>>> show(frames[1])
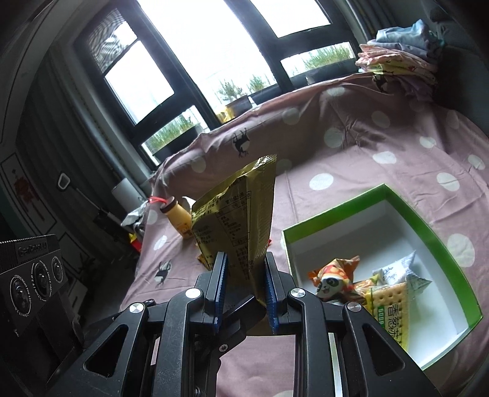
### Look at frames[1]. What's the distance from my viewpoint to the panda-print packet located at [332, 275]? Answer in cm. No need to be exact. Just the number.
19

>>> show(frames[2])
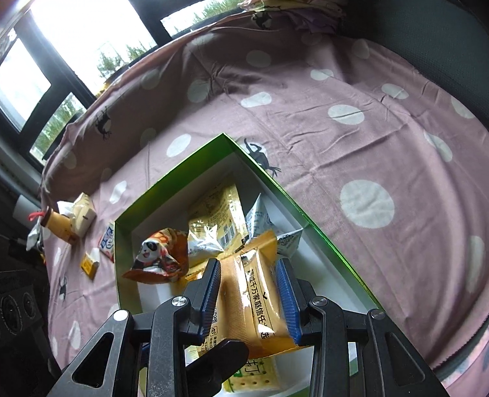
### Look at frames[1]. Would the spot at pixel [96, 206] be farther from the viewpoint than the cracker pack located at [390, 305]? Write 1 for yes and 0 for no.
1

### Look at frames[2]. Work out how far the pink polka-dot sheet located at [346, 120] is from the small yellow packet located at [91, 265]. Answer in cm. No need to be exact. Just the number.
57

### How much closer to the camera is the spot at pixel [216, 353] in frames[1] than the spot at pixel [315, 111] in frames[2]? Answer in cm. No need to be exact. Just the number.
25

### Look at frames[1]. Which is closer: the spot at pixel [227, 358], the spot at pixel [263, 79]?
spot at pixel [227, 358]

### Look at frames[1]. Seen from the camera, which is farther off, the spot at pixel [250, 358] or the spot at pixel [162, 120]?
spot at pixel [162, 120]

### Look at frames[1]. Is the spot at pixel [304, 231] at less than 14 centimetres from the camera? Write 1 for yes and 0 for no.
0

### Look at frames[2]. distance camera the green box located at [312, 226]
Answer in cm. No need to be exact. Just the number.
13

